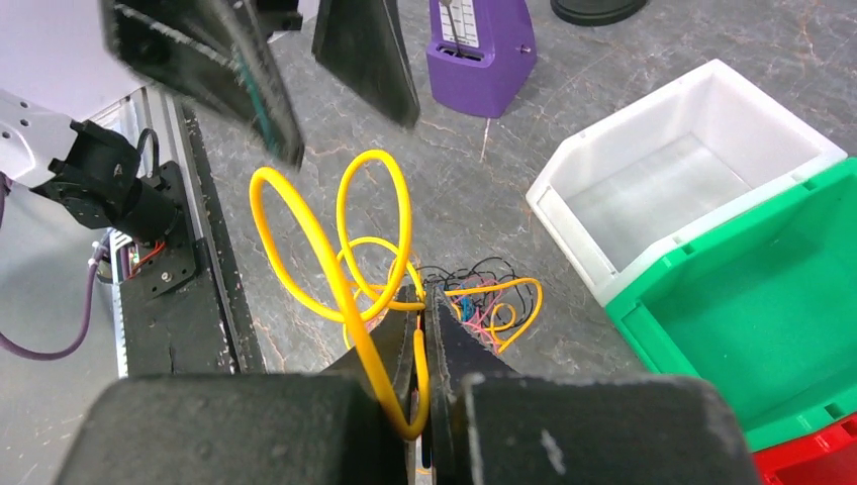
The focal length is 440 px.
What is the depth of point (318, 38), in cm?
22.1
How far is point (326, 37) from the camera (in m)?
0.217
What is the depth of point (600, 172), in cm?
39.6
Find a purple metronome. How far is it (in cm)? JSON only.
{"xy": [480, 51], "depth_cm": 43.7}
